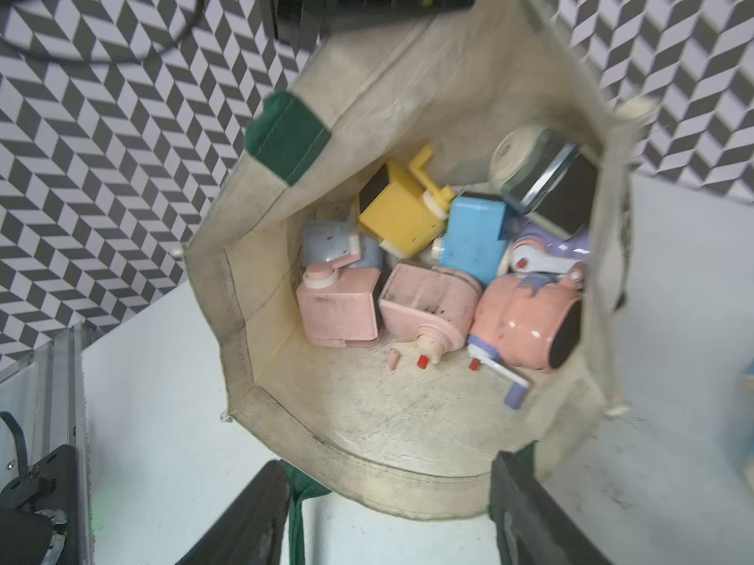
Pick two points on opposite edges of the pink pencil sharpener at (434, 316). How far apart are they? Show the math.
Real span ≈ 8.0 cm
Edges: (379, 298), (468, 328)
Span in pixels = sqrt((468 - 379)^2 + (328 - 298)^2) = 94 px
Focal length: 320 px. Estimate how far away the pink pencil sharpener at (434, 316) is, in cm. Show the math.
Distance = focal length * real span / span in pixels = 320 * 8.0 / 94 = 27.2 cm
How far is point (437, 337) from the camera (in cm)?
27.2
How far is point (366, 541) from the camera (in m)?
0.234
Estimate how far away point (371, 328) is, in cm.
30.8
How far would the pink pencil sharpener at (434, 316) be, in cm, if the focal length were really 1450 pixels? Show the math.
Distance = focal length * real span / span in pixels = 1450 * 8.0 / 94 = 123.4 cm
